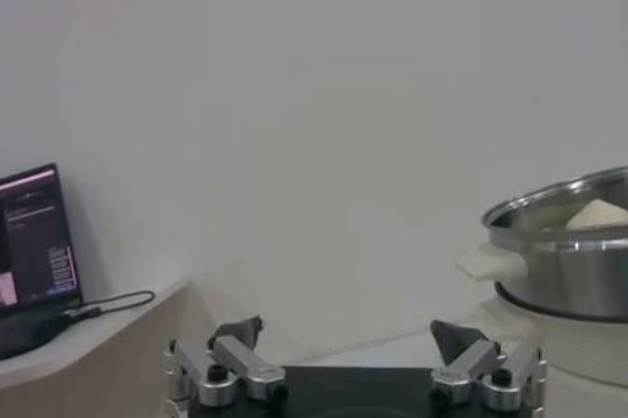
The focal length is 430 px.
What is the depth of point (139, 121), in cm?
74.3
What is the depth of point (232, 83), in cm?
72.4
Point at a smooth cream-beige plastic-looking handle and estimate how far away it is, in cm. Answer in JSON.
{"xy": [493, 265], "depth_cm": 36.3}
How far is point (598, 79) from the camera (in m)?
0.673
